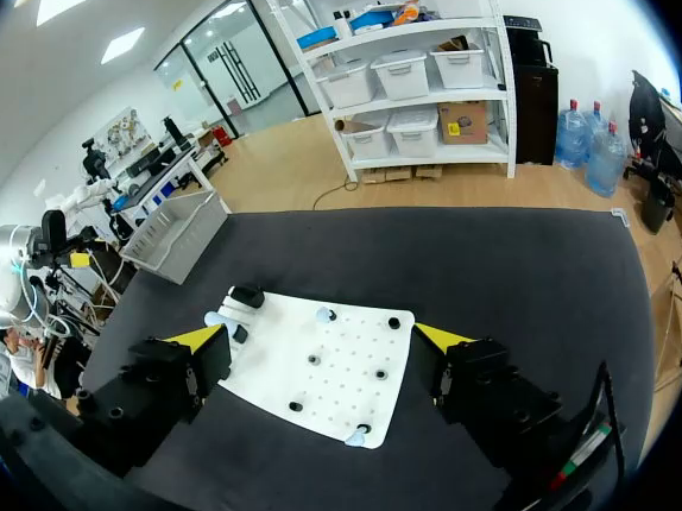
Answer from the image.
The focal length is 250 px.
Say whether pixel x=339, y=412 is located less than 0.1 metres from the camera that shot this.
no
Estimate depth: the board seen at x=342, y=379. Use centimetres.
25.2 centimetres
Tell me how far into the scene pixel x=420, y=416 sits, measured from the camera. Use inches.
8.0 inches
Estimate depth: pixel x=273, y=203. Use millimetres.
2039 millimetres
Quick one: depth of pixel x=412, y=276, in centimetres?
31.2 centimetres
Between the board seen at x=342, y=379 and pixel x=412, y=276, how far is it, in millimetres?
153 millimetres
